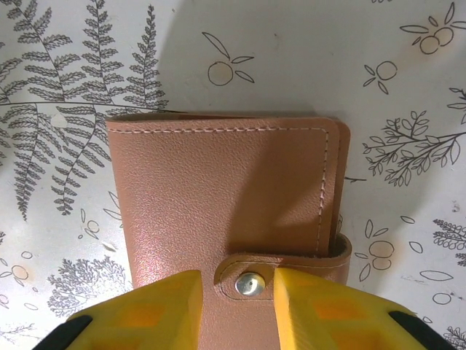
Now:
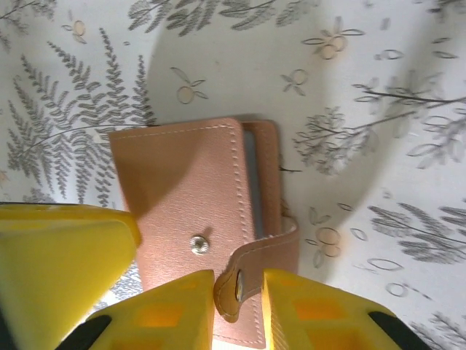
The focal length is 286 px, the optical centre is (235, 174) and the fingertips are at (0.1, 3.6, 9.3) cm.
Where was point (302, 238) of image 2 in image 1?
[352, 253]
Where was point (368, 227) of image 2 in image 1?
[428, 240]
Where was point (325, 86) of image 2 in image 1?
[416, 86]
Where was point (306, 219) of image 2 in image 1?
[360, 233]
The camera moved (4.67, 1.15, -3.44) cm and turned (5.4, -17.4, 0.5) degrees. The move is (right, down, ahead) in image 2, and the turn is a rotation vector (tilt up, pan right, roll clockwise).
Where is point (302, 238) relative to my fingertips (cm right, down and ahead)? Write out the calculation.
In image 1: (352, 253)
Lens distortion: small
Corrected for the turn = (352, 253) rotated by (-5.4, 17.4, -0.5) degrees = (480, 301)
Shift in x = 480 − 302 = 178 px
Pixels from centre = 480 − 235 = 245 px
Depth = (focal length × move right − pixels from centre × move ahead) ÷ shift = (286 × 4.67 − 245 × (-3.44)) ÷ 178 = (1335.62 − (-842.8)) ÷ 178 = 2178.42 ÷ 178 = 12.2 cm
Right of the camera = (x − centre x) × depth ÷ focal length = (302 − 235) × 12.2 ÷ 286 = 2.9 cm
Down from the camera = (y − centre y) × depth ÷ focal length = (238 − 174) × 12.2 ÷ 286 = 2.7 cm
Offset = (right, down, depth) − fingertips = (2.9, 2.7, 12.2) − (0.1, 3.6, 9.3) = (2.8, -0.9, 2.9) cm
Between the fingers? no
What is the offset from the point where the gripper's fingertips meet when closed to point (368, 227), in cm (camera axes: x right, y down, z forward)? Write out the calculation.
In image 1: (428, 240)
Lens distortion: small
Corrected for the turn = (428, 240) rotated by (-5.4, 17.4, -0.5) degrees = (605, 294)
Shift in x = 605 − 368 = 237 px
Pixels from centre = 605 − 235 = 370 px
Depth = (focal length × move right − pixels from centre × move ahead) ÷ shift = (286 × 4.67 − 370 × (-3.44)) ÷ 237 = (1335.62 − (-1272.8)) ÷ 237 = 2608.42 ÷ 237 = 11.0 cm
Right of the camera = (x − centre x) × depth ÷ focal length = (368 − 235) × 11.0 ÷ 286 = 5.1 cm
Down from the camera = (y − centre y) × depth ÷ focal length = (227 − 174) × 11.0 ÷ 286 = 2.0 cm
Offset = (right, down, depth) − fingertips = (5.1, 2.0, 11.0) − (0.1, 3.6, 9.3) = (5.0, -1.6, 1.7) cm
Between the fingers? no
